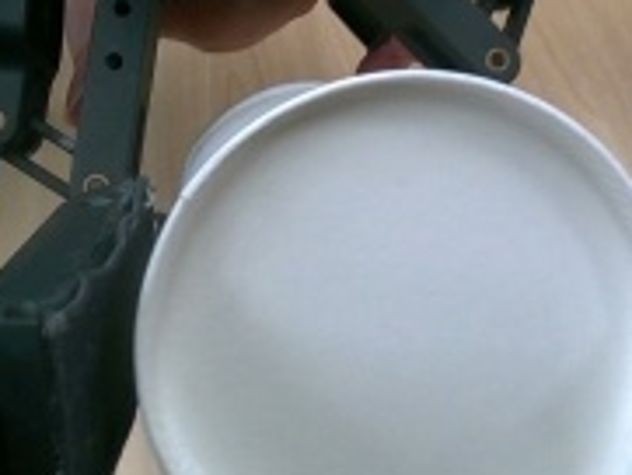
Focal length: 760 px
> How far is the surface at [144, 249] from where the picture was taken in millimetres?
90
> How far is the surface at [256, 305] from where the picture was taken in millimetres?
79
> How far is the surface at [19, 469] from where the picture was taken in millimetres?
72
> How far is the surface at [106, 144] from where the picture was taken in millimetres?
145
> How far is the surface at [396, 57] from where the picture was taken in millimetres?
167
